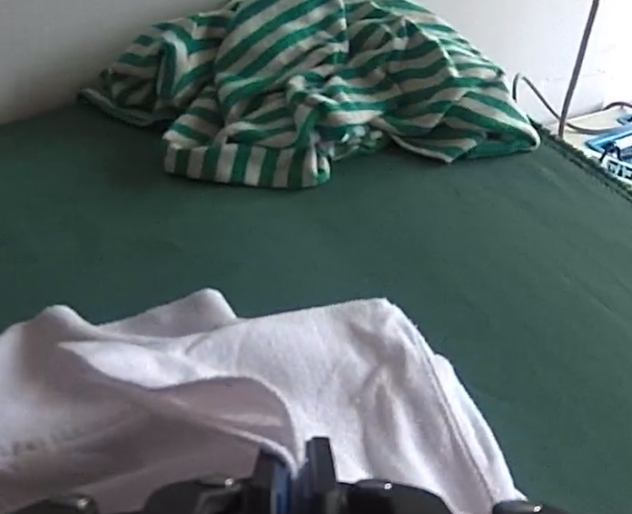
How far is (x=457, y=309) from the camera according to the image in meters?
0.349

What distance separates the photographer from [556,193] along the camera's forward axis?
0.446 m

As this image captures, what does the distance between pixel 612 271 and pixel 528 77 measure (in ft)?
1.556

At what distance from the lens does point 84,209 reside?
40.6 centimetres

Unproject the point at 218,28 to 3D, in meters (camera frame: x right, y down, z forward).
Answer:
(-0.073, -0.173, 0.490)

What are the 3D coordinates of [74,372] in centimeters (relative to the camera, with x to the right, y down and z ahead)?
(-10.3, 4.9, 27.5)

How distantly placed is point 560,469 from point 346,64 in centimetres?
32.8

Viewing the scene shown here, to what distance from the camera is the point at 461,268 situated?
376mm

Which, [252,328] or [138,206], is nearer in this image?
[252,328]

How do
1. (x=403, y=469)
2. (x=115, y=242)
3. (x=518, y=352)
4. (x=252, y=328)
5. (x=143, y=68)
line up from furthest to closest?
(x=143, y=68) > (x=115, y=242) > (x=518, y=352) > (x=252, y=328) > (x=403, y=469)

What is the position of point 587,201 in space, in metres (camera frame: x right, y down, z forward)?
(0.187, -0.040, 0.443)

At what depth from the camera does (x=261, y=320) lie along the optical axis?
0.279 m

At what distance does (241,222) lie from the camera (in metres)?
0.401

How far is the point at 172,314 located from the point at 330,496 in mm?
230

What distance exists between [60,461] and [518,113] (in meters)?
0.391

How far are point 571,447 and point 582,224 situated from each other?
0.184 meters

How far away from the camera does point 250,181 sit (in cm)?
43.1

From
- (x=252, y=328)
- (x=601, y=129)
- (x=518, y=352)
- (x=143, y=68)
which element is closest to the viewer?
(x=252, y=328)

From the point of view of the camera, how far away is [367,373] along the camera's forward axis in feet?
0.865

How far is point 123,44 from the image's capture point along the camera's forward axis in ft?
1.721

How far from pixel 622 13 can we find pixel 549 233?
58.5cm

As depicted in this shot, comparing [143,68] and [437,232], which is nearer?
[437,232]

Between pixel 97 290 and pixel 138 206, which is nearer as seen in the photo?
pixel 97 290
